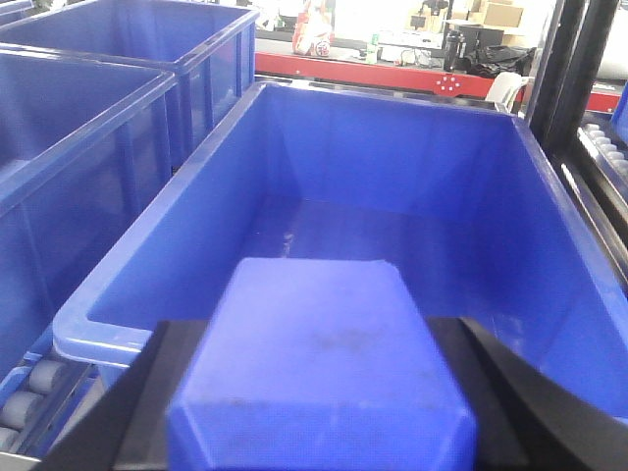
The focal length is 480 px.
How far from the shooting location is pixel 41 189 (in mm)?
432

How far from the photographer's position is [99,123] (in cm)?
51.4

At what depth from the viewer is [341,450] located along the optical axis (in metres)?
0.062

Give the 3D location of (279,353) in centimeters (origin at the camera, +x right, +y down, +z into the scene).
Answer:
(-0.5, 2.0, 7.4)

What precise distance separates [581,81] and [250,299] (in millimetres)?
949

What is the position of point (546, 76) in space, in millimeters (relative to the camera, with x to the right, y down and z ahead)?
(413, -255, 869)

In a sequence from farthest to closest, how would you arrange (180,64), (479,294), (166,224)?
(180,64) → (479,294) → (166,224)

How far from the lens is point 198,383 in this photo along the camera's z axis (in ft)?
0.221

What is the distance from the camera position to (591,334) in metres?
0.335

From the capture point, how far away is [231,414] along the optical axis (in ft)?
0.207

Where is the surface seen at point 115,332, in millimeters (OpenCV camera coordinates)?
(-111, 63, 274)

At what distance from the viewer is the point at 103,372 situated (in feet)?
0.933

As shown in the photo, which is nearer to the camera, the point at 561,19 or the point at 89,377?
the point at 89,377

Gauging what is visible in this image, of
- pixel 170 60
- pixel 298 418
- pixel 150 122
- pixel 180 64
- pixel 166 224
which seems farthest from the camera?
pixel 170 60

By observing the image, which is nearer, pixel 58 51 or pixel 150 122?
pixel 150 122

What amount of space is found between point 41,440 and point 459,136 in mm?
554

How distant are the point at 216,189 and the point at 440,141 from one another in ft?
1.020

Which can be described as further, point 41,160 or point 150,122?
point 150,122

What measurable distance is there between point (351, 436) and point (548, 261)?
1.346 feet

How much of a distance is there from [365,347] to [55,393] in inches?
18.31

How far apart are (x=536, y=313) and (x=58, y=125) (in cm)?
68.4

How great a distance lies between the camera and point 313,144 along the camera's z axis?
66.4 centimetres

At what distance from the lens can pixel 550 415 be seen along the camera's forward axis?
0.073 meters
